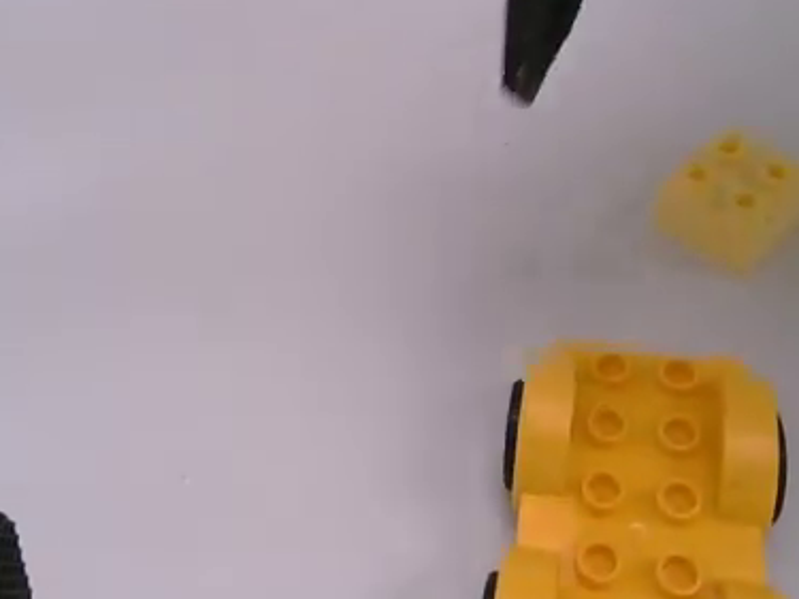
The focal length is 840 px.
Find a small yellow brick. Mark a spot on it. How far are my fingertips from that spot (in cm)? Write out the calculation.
Where the fingertips would meet: pixel (425, 555), depth ≈ 9.5 cm
Small yellow brick: pixel (738, 199), depth ≈ 23.9 cm
Ahead = object depth - fingertip depth = 23.9 - 9.5 = 14.4 cm
Right of the fingertips ≈ 9.1 cm
Down from the fingertips ≈ -5.0 cm
Straight-line distance = √(ahead² + right² + down²) = √(14.4² + 9.1² + (-5.0)²) = 17.8 cm
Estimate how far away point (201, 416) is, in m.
0.229
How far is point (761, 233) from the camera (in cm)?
23.5
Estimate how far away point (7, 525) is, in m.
0.093
